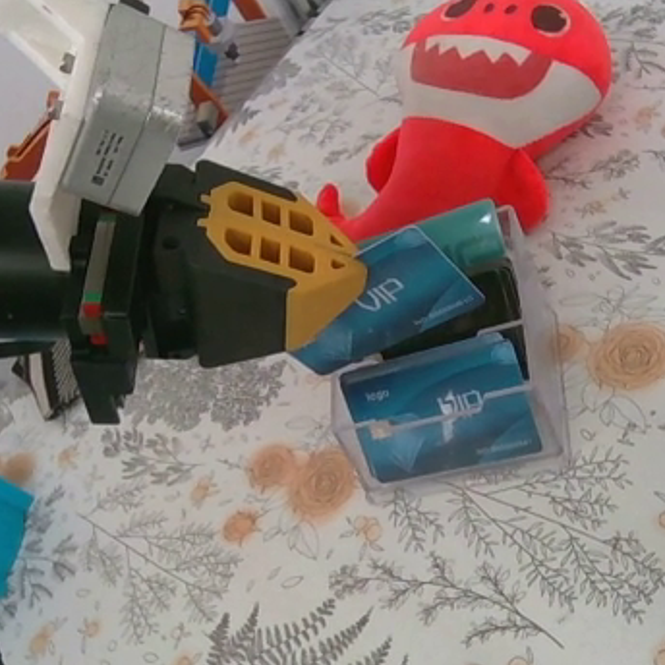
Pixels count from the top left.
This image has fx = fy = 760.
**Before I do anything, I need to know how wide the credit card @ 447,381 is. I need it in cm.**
5.8 cm

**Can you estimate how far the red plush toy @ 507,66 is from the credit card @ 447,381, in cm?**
19.2 cm

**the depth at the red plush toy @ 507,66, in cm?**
42.3 cm

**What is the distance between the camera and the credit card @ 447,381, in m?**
0.360 m

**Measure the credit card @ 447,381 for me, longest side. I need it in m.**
0.081 m

